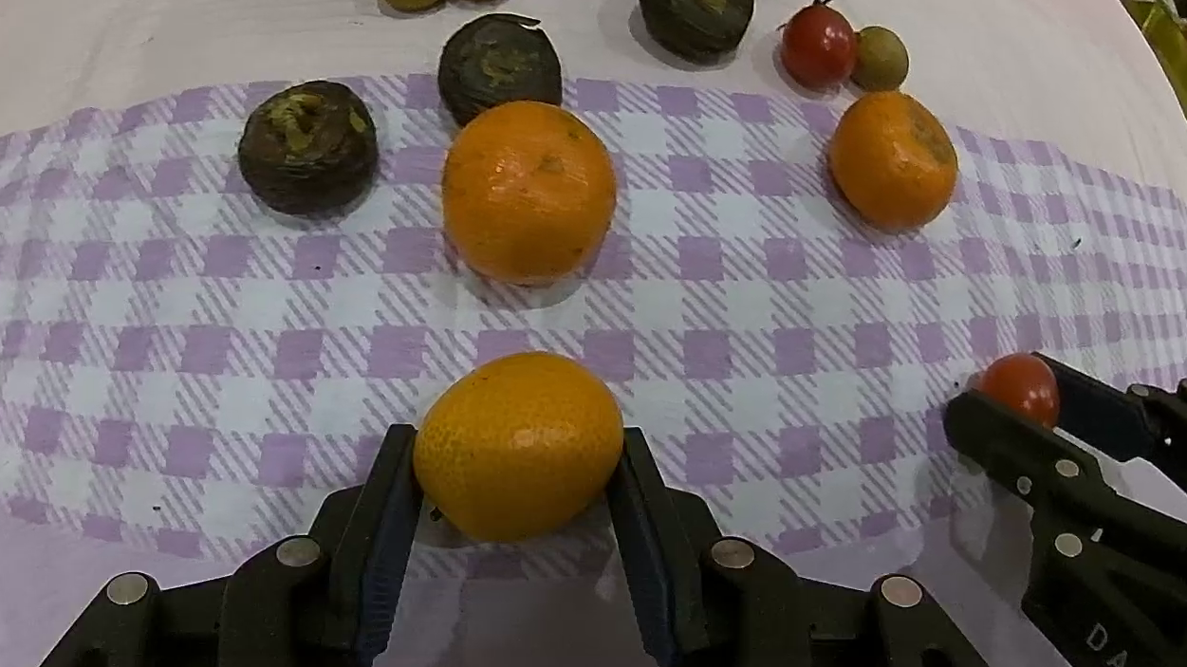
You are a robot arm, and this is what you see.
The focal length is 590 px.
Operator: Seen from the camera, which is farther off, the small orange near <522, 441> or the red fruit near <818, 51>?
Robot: The red fruit.
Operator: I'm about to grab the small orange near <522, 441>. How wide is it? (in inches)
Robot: 1.5 inches.
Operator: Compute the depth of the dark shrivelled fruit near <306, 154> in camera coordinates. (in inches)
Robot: 5.3 inches.
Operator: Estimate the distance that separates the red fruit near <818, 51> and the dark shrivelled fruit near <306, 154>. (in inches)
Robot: 6.3 inches.
